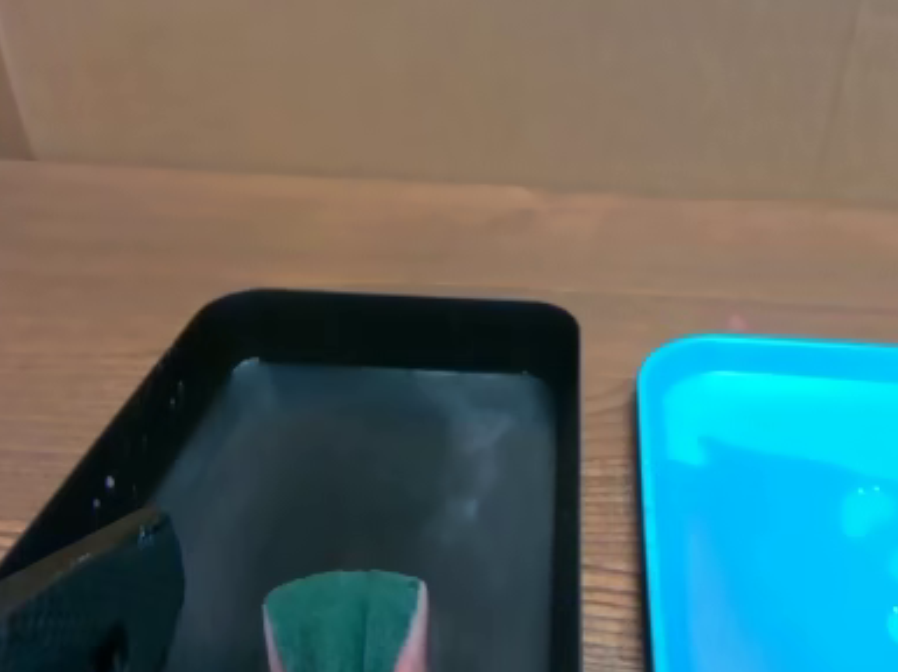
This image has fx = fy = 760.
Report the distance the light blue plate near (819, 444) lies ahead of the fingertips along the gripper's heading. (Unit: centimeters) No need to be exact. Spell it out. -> twenty-two centimetres
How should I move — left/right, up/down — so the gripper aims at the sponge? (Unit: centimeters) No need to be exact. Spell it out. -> six centimetres to the left, thirteen centimetres down
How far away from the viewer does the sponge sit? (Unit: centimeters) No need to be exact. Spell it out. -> twenty-four centimetres
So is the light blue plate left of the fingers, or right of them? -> right
